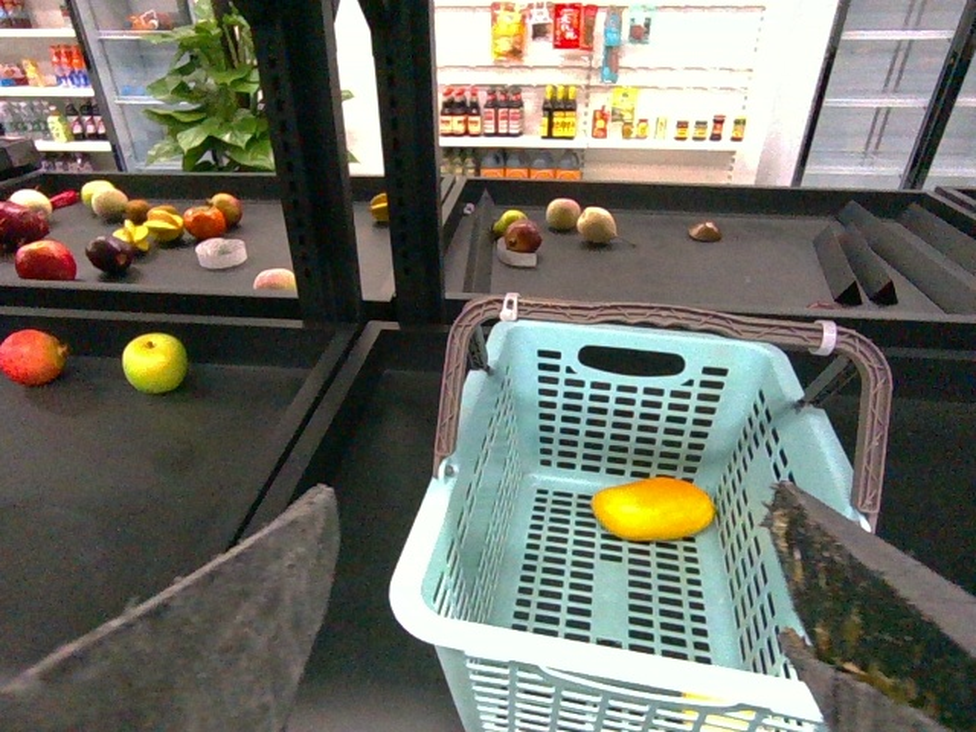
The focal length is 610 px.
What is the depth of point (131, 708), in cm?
5.7
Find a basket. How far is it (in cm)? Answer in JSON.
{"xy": [420, 586], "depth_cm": 35.7}
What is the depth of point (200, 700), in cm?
6.7
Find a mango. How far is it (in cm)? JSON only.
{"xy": [654, 508], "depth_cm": 60.2}
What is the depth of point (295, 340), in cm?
90.0
